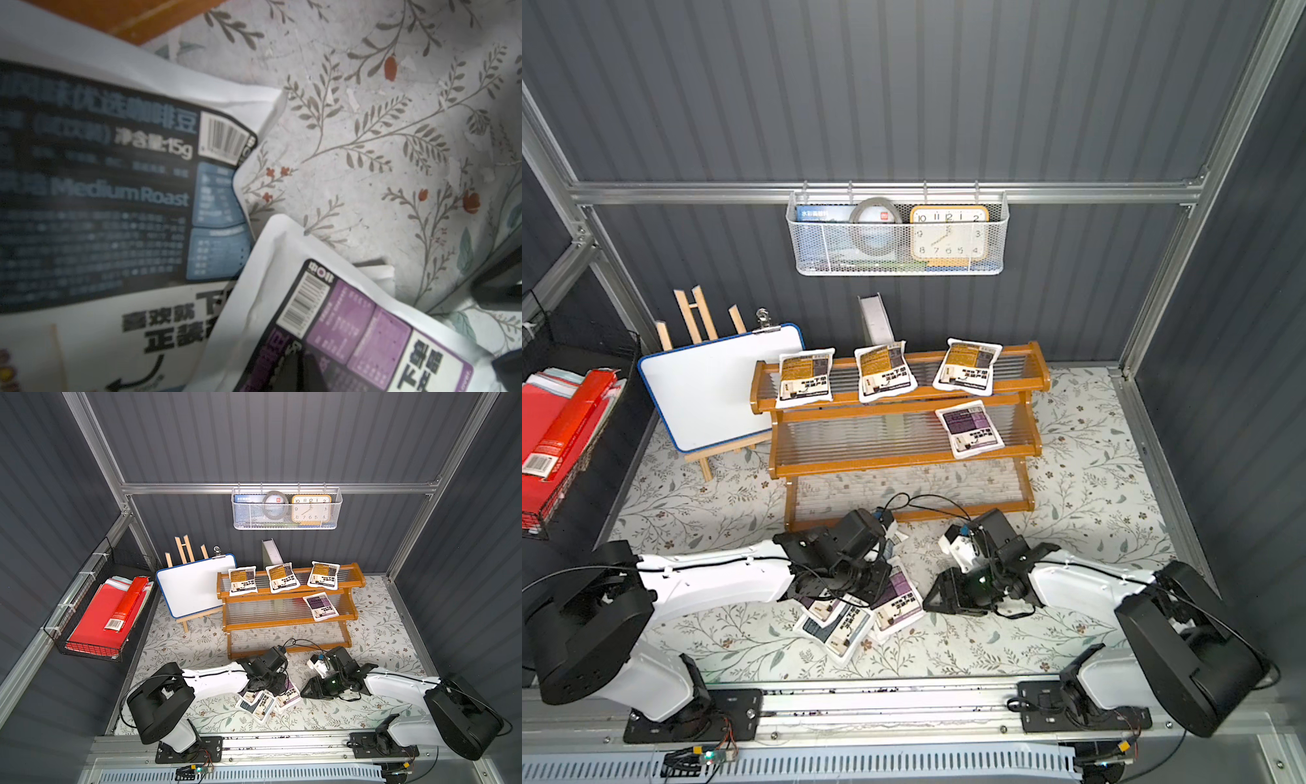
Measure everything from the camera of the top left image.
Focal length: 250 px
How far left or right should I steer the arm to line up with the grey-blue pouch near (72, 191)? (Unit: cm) left: 5.8 centimetres
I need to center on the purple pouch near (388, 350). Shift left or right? right
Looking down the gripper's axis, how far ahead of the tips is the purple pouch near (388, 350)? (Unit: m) around 0.008 metres
